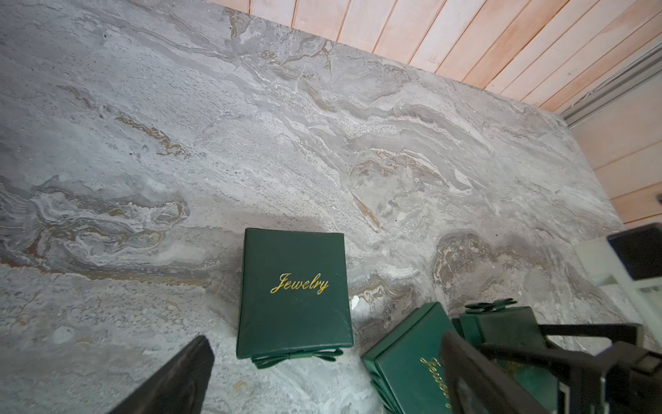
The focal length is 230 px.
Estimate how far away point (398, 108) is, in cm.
35.8
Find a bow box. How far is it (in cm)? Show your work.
Location: (295, 321)
Edge pixels: (241, 297), (348, 303)
Apparent span = √((348 - 241)² + (303 - 297)²) = 107 px
Real span ≈ 8.1 cm
Depth = focal length × real span / apparent span = 230 × 8.1 / 107 = 17.4 cm
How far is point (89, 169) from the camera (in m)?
0.192
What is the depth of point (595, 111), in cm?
53.7
